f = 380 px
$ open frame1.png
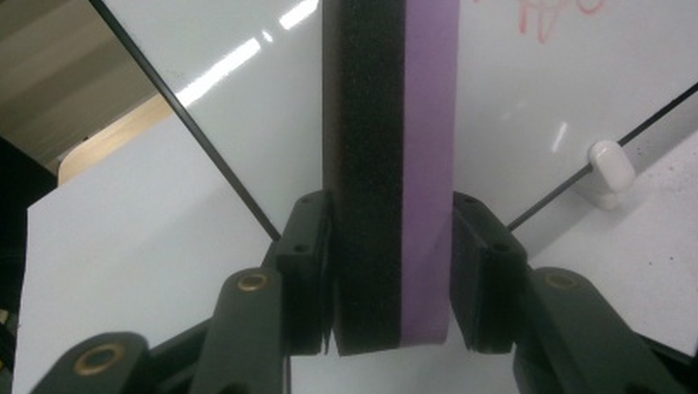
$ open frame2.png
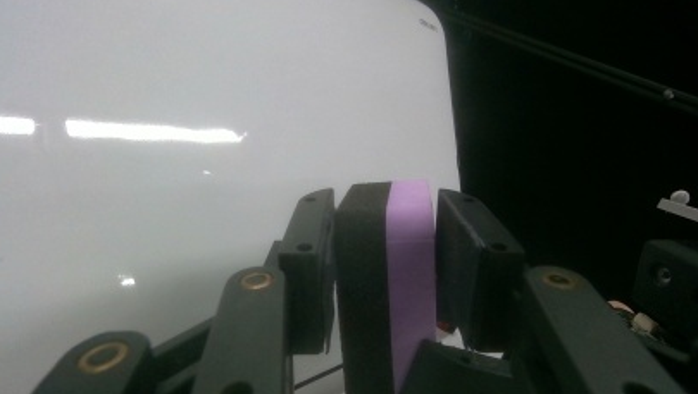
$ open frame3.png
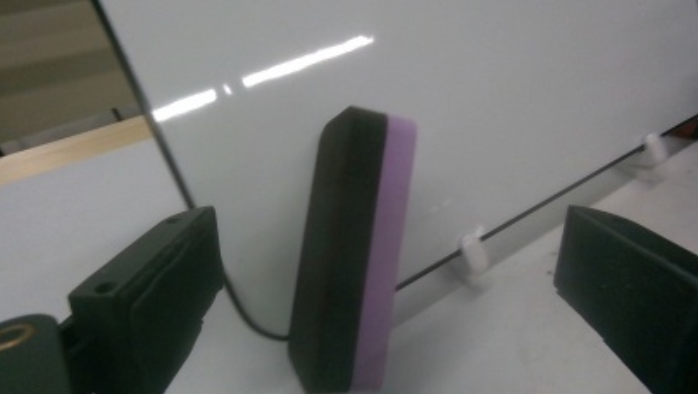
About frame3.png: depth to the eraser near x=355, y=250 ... 14.1cm
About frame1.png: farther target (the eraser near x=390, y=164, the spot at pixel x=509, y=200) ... the spot at pixel x=509, y=200
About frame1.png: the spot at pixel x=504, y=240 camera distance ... 7.7cm
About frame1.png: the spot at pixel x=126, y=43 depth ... 12.1cm
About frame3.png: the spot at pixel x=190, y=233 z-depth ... 8.3cm
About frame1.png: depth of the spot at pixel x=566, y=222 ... 16.9cm
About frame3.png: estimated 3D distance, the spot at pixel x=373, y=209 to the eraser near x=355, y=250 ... 1.7cm
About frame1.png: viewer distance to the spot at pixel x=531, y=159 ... 14.6cm
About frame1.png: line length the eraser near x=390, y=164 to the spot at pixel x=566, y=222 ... 12.5cm
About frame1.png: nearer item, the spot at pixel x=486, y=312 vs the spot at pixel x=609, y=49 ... the spot at pixel x=486, y=312
